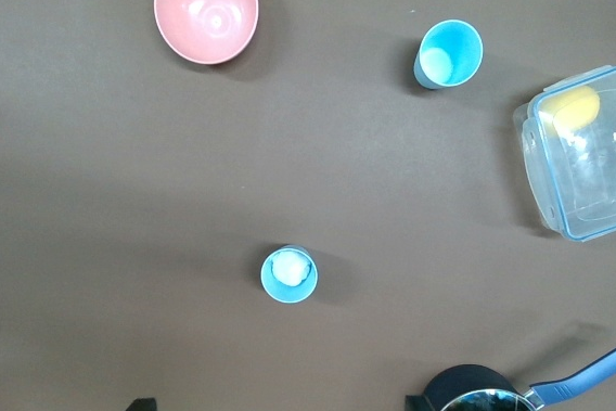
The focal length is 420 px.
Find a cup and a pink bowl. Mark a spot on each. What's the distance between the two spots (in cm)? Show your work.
Cup: at (451, 51), depth ≈ 56.1 cm
Pink bowl: at (207, 24), depth ≈ 57.4 cm
Difference across the image ≈ 33.5 cm
Depth difference = 57.4 - 56.1 = 1.3 cm
Total distance = sqrt(difference across the image^2 + depth difference^2) = sqrt(33.5^2 + 1.3^2) = 33.5 cm
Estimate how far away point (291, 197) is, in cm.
62.5
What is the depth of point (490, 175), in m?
0.607
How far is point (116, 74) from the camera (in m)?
0.597
